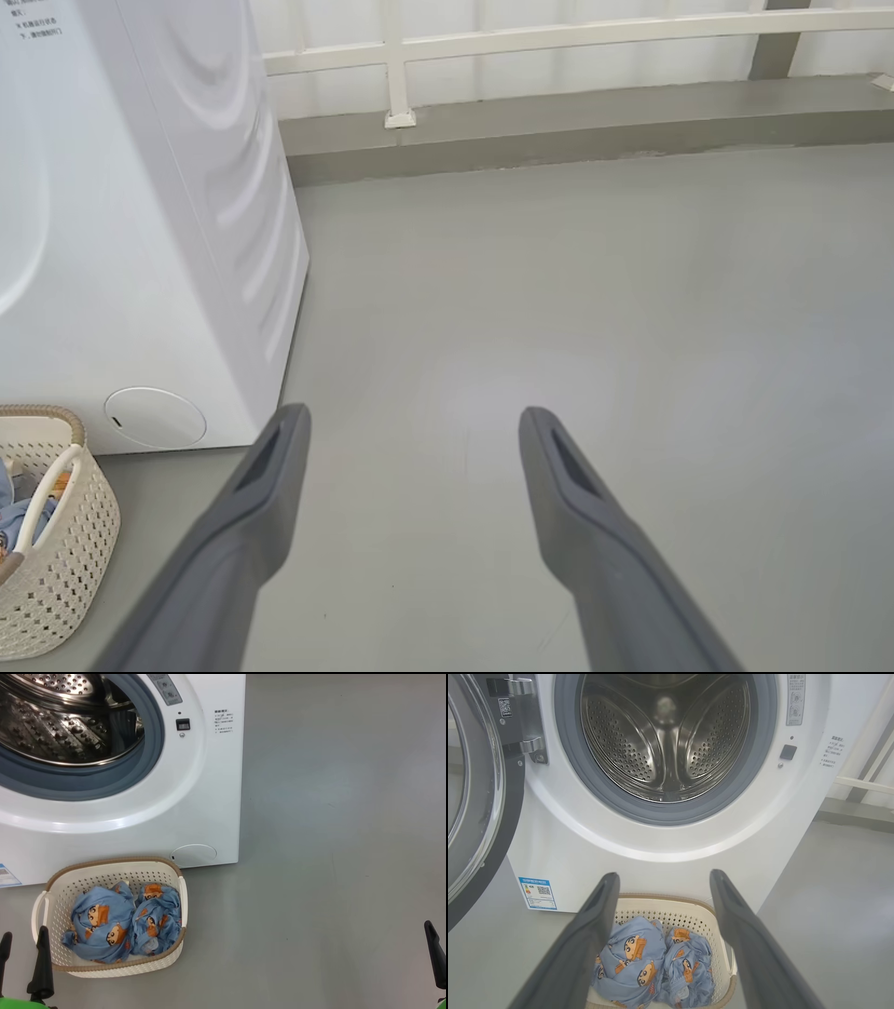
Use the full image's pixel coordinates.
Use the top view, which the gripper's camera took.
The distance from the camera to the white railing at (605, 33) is 110.7 centimetres.
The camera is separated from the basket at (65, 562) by 43.0 centimetres.
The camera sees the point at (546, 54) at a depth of 125.7 centimetres.
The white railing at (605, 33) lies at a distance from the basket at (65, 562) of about 124.9 centimetres.
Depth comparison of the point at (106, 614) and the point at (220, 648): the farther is the point at (106, 614).
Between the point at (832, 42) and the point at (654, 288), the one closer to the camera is the point at (654, 288).
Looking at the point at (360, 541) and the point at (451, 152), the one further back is the point at (451, 152).
